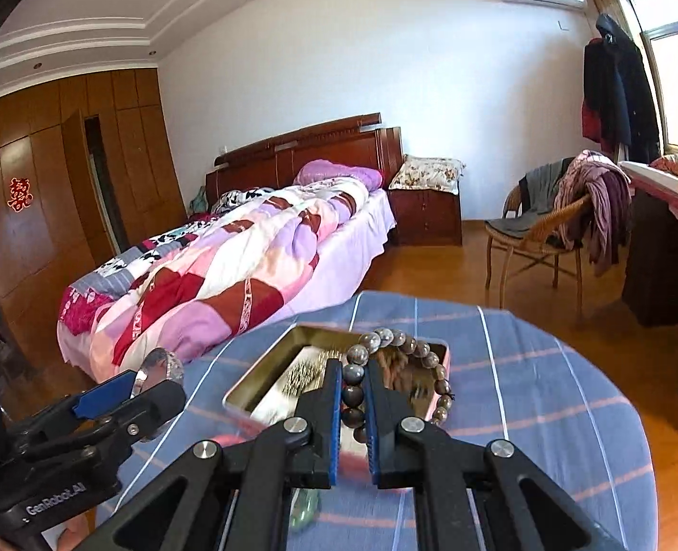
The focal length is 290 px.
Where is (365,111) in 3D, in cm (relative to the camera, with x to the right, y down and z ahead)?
(20.6, -135.9, 215.3)

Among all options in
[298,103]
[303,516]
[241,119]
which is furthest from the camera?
[241,119]

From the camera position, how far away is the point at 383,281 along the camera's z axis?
69.78 inches

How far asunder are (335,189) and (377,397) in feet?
5.495

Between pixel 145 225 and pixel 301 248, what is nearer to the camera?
pixel 301 248

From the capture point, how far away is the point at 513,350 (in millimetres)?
284

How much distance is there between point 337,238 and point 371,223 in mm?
440

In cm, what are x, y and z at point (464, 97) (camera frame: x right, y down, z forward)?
(95.2, -140.1, 182.8)

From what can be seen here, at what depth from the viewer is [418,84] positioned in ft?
6.270

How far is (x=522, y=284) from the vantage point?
1396 millimetres

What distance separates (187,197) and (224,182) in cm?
87.2

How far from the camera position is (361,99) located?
211.7 cm

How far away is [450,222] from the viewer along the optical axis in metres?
1.961

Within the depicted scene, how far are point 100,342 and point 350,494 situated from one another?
1010 millimetres

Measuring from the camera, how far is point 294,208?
1.205m

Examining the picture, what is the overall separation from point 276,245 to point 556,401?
2.847 feet

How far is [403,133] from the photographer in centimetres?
212.9

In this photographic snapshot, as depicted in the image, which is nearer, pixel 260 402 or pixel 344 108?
pixel 260 402

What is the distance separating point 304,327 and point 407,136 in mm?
2209

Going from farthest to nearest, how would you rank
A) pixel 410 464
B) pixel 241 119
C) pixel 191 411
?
pixel 241 119, pixel 191 411, pixel 410 464

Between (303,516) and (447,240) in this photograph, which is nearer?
(303,516)

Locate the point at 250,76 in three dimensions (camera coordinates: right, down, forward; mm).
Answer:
(-887, -1975, 2323)

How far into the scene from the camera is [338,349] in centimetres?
35.4
